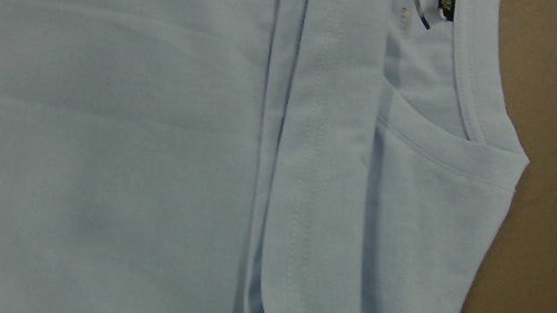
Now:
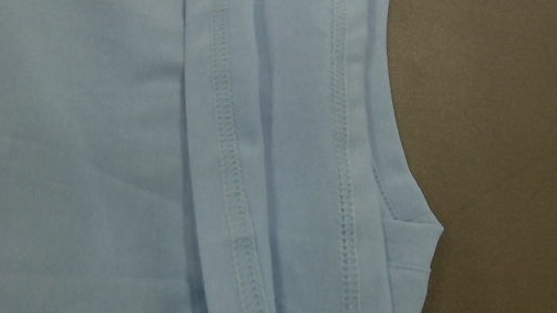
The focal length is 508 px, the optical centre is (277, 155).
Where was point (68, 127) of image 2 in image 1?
[261, 70]
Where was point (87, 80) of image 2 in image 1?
[276, 32]
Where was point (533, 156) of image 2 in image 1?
out of view
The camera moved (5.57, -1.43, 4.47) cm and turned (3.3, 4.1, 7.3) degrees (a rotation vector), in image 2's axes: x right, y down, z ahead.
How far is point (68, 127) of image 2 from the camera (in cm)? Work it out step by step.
In image 1: (261, 70)
Lens distortion: small
Corrected for the turn = (261, 70) rotated by (-3.3, -4.1, -7.3) degrees = (216, 104)
Disparity in x = 216 - 68 = 148 px
Pixels from centre = 216 - 277 = -61 px
Depth = (focal length * move right - pixels from centre * move ahead) / disparity = (508 * 5.57 - (-61) * 4.47) / 148 = (2829.56 - (-272.67)) / 148 = 3102.23 / 148 = 21.0 cm
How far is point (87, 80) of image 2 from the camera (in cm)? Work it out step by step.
In image 1: (276, 32)
Lens distortion: small
Corrected for the turn = (276, 32) rotated by (-3.3, -4.1, -7.3) degrees = (226, 66)
Disparity in x = 226 - 87 = 139 px
Pixels from centre = 226 - 277 = -51 px
Depth = (focal length * move right - pixels from centre * move ahead) / disparity = (508 * 5.57 - (-51) * 4.47) / 139 = (2829.56 - (-227.97)) / 139 = 3057.53 / 139 = 22.0 cm
